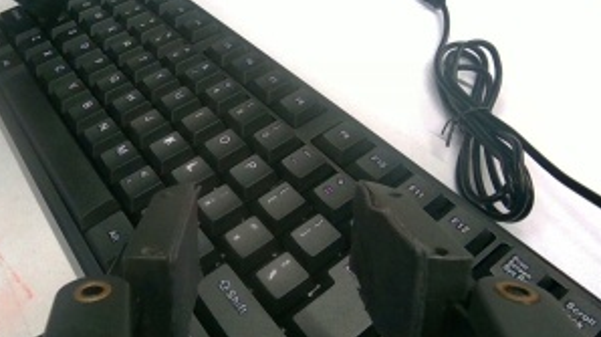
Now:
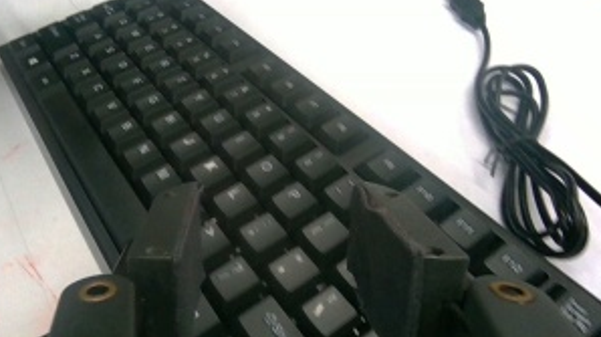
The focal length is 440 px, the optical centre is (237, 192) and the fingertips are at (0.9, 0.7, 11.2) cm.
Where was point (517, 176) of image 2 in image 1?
[471, 146]
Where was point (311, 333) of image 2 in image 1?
[264, 297]
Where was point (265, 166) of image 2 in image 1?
[223, 139]
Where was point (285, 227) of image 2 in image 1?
[241, 196]
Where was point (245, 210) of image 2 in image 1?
[202, 182]
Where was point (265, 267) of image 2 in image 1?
[220, 235]
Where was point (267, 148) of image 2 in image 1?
[226, 123]
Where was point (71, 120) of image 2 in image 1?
[32, 100]
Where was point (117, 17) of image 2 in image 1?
[81, 0]
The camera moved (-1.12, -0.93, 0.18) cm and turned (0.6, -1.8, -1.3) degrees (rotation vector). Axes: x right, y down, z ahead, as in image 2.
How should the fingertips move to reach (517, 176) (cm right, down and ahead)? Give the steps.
Match in image 1: (471, 146)
Lens distortion: small
Without the rotation = (471, 146) rotated by (-0.6, 1.8, 1.3) degrees = (490, 155)
Disparity in x = 490 - 517 = -27 px
Pixels from centre = 490 - 237 = 253 px
Depth = (focal length * move right - pixels from centre * move ahead) / disparity = (440 * (-1.12) - 253 * 0.18) / (-27) = (-492.8 - 45.54) / (-27) = -538.34 / (-27) = 19.9 cm
Right of the camera = (x - centre x) * depth / focal length = (517 - 237) * 19.9 / 440 = 12.7 cm
Down from the camera = (y - centre y) * depth / focal length = (176 - 192) * 19.9 / 440 = -0.7 cm
From the fingertips = (right, down, depth) - fingertips = (12.7, -0.7, 19.9) - (0.9, 0.7, 11.2) = (11.8, -1.4, 8.7) cm
Between the fingers? no
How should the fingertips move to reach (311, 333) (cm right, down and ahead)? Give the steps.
Match in image 1: (264, 297)
Lens distortion: small
Without the rotation = (264, 297) rotated by (-0.6, 1.8, 1.3) degrees = (276, 303)
Disparity in x = 276 - 311 = -35 px
Pixels from centre = 276 - 237 = 39 px
Depth = (focal length * move right - pixels from centre * move ahead) / disparity = (440 * (-1.12) - 39 * 0.18) / (-35) = (-492.8 - 7.02) / (-35) = -499.82 / (-35) = 14.3 cm
Right of the camera = (x - centre x) * depth / focal length = (311 - 237) * 14.3 / 440 = 2.4 cm
Down from the camera = (y - centre y) * depth / focal length = (333 - 192) * 14.3 / 440 = 4.6 cm
From the fingertips = (right, down, depth) - fingertips = (2.4, 4.6, 14.3) - (0.9, 0.7, 11.2) = (1.5, 3.9, 3.1) cm
Between the fingers? no
